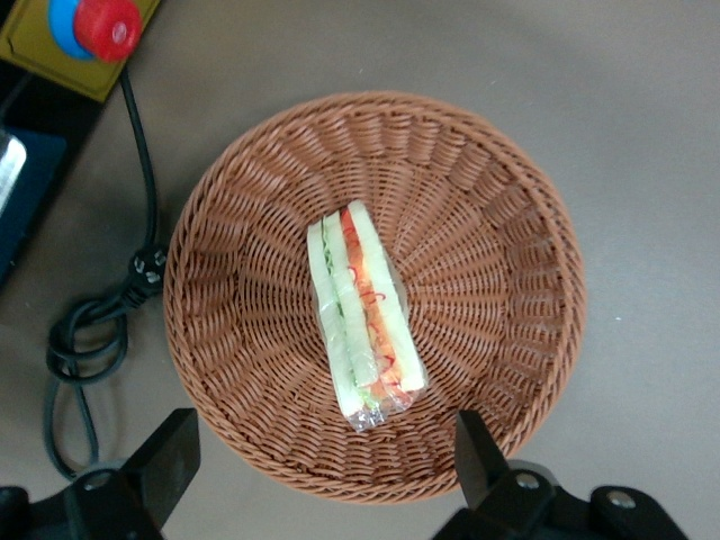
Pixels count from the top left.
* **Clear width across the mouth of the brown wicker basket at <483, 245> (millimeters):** 271
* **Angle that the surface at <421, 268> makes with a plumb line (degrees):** 85
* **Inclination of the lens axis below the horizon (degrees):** 84
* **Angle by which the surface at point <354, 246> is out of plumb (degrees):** 43
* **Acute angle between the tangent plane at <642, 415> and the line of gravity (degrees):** 90
